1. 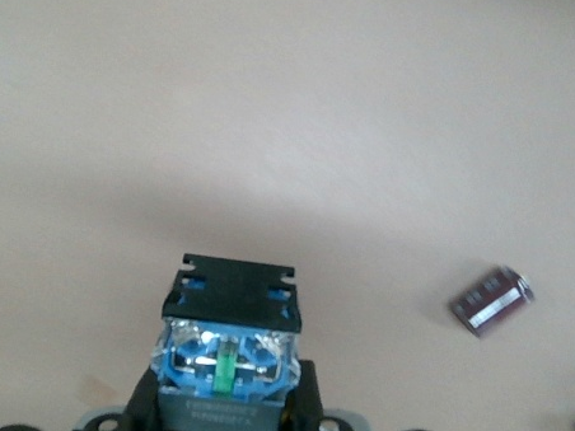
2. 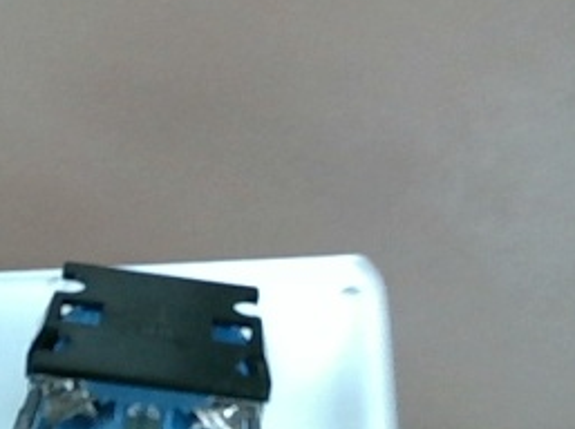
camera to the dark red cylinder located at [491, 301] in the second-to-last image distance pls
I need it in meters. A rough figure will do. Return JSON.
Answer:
{"result_m": 0.36}
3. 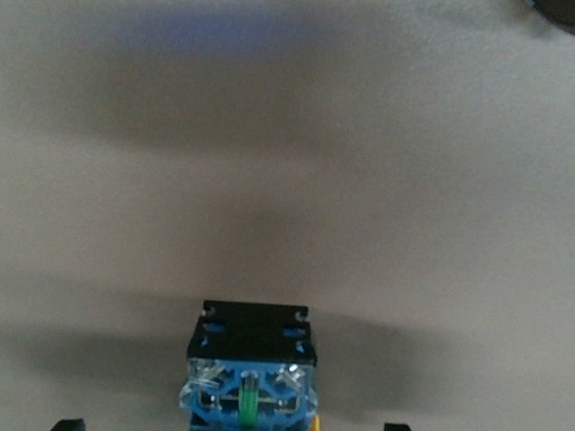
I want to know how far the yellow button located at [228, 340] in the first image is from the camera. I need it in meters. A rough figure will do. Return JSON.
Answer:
{"result_m": 0.13}
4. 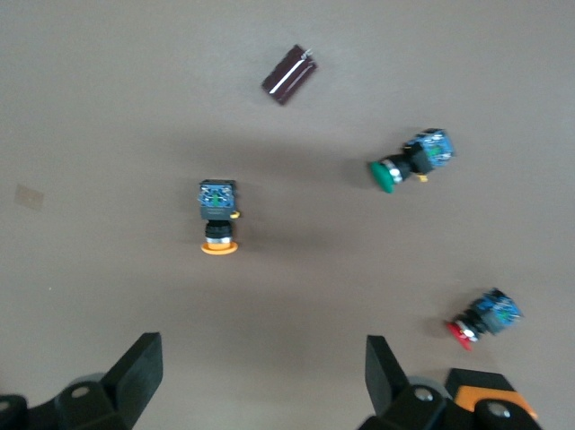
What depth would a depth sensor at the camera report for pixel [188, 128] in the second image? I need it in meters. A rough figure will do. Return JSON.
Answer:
{"result_m": 0.48}
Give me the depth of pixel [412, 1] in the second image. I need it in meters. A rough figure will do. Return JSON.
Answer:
{"result_m": 0.47}
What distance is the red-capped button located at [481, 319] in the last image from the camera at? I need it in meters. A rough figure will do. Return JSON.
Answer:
{"result_m": 0.42}
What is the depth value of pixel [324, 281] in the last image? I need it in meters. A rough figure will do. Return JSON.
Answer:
{"result_m": 0.42}
